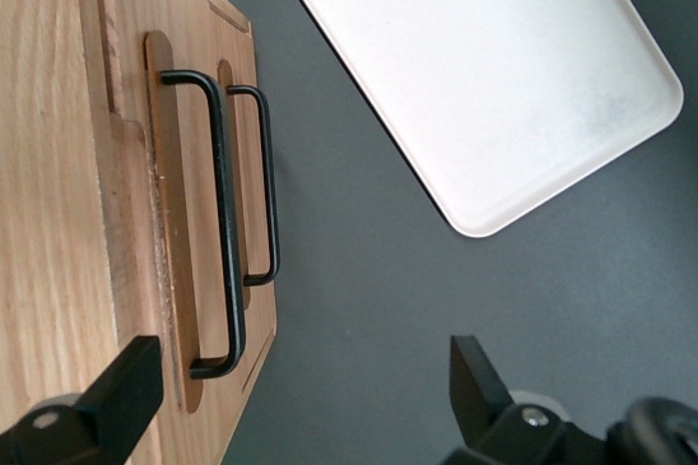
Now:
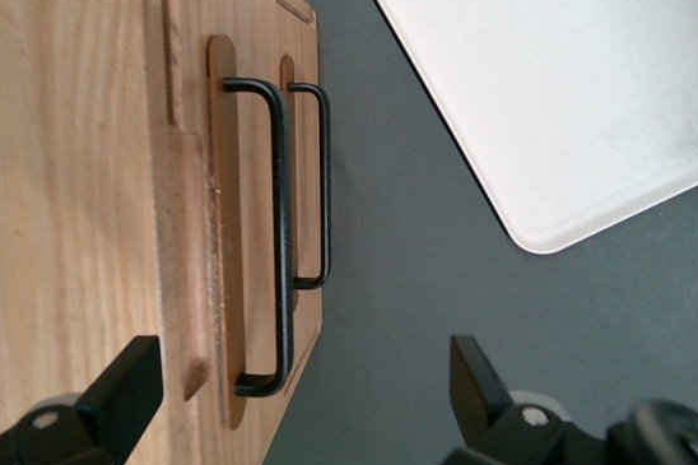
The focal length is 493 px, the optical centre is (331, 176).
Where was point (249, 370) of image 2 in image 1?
[203, 355]
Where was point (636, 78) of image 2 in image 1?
[548, 69]
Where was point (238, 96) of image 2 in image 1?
[177, 89]
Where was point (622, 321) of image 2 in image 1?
[557, 294]
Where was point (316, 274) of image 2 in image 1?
[266, 269]
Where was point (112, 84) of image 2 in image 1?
[52, 73]
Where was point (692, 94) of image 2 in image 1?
[596, 81]
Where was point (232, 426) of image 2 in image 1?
[189, 409]
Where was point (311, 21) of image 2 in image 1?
[246, 30]
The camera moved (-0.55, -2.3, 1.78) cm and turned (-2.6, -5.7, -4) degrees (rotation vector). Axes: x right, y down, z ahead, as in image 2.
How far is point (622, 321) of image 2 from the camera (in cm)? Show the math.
Match in image 1: (557, 294)
Lens distortion: small
With the camera's turn undone = (557, 294) rotated by (2.6, 5.7, 4) degrees = (608, 294)
Disparity in y = 294 − 321 = -27 px
Pixels from centre = 294 − 176 = 118 px
Depth = (focal length × move down − pixels from centre × move ahead) ÷ disparity = (493 × (-2.3) − 118 × 1.78) ÷ (-27) = (-1133.9 − 210.04) ÷ (-27) = -1343.94 ÷ (-27) = 49.8 cm
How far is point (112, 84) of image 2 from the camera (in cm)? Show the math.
Match in image 1: (52, 73)
Lens distortion: small
With the camera's turn undone = (52, 73) rotated by (2.6, 5.7, 4) degrees = (119, 38)
Disparity in y = 38 − 84 = -46 px
Pixels from centre = 38 − 176 = -138 px
Depth = (focal length × move down − pixels from centre × move ahead) ÷ disparity = (493 × (-2.3) − (-138) × 1.78) ÷ (-46) = (-1133.9 − (-245.64)) ÷ (-46) = -888.26 ÷ (-46) = 19.3 cm
